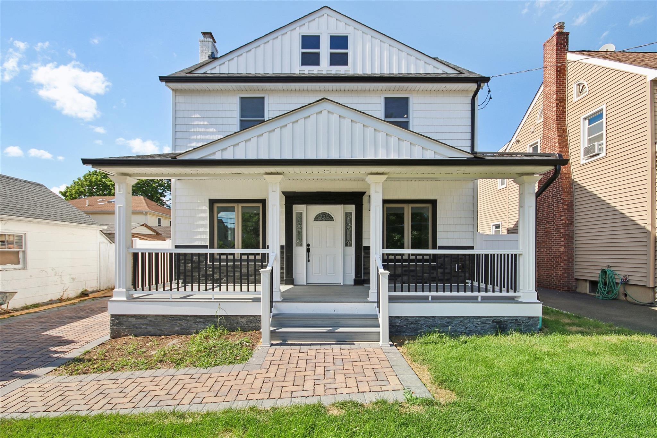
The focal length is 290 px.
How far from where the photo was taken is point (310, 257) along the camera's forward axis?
7.88 metres

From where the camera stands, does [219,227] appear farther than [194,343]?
Yes

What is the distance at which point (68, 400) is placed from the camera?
3.60 meters

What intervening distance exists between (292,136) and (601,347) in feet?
22.1

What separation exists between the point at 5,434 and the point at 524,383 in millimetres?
5814

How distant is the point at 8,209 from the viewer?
8789 millimetres

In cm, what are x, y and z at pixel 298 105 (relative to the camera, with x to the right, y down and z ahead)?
(-85, -328, 844)

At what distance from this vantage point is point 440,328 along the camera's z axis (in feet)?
19.0

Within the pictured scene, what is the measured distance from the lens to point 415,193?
26.2ft

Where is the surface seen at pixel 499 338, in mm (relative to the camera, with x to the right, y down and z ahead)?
(3200, 2233, 5465)

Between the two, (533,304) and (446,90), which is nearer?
(533,304)

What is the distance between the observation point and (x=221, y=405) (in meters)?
3.40

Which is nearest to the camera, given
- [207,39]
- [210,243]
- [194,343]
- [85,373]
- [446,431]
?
[446,431]

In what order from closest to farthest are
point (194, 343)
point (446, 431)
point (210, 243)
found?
point (446, 431), point (194, 343), point (210, 243)

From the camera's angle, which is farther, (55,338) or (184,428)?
(55,338)

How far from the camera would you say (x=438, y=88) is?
8.26m

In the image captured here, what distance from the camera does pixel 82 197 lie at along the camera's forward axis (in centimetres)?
3600

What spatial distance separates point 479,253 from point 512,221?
8.27 metres

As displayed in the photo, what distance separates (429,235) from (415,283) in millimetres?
2479

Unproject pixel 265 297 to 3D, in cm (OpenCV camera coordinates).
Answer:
(-112, 141, 522)

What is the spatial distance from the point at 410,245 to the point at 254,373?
17.3 ft

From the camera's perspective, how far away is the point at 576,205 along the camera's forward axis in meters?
10.4

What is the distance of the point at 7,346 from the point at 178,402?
4.74 metres
